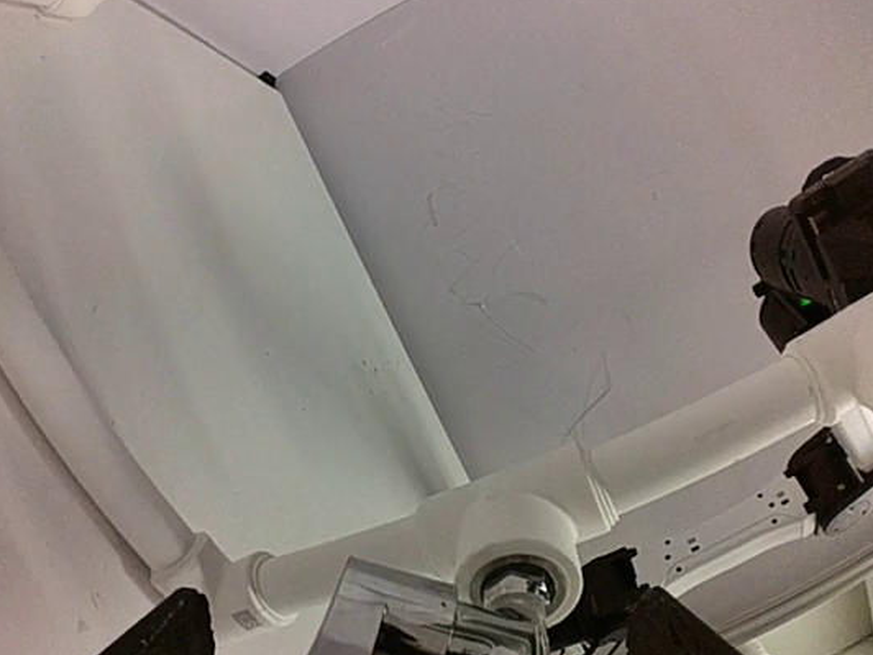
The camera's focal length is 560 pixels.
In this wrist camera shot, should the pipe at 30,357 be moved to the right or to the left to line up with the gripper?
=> right
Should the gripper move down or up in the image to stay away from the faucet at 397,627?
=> up
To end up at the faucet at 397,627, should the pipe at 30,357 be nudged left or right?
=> right
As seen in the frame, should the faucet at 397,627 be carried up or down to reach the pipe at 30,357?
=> up
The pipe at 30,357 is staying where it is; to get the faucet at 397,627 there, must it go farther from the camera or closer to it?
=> farther
